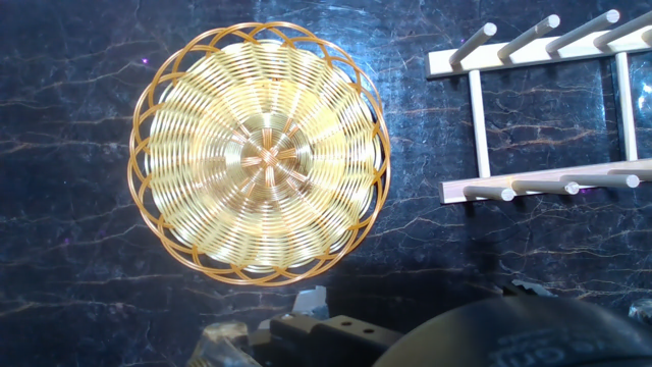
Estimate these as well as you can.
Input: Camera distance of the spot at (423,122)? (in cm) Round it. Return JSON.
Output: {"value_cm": 42}
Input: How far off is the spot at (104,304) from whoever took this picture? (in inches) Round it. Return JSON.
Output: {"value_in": 17}
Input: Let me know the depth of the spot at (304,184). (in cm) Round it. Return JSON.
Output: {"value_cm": 41}
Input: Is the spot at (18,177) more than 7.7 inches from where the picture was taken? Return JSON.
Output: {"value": true}
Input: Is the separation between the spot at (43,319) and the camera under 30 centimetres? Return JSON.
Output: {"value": false}
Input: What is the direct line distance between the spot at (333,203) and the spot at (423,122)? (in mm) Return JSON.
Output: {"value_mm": 111}
